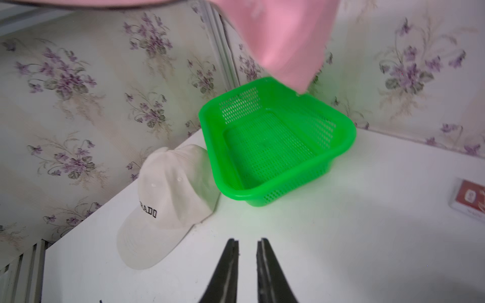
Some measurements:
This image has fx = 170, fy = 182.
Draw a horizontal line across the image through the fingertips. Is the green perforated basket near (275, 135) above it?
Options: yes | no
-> yes
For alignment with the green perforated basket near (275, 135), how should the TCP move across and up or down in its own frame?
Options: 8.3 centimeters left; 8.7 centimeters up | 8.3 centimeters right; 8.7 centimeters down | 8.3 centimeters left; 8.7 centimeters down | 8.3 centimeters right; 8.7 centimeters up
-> 8.3 centimeters right; 8.7 centimeters down
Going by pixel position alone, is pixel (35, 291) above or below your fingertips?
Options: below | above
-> below
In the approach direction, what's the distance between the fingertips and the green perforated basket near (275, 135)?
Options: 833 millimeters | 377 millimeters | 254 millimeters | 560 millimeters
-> 377 millimeters
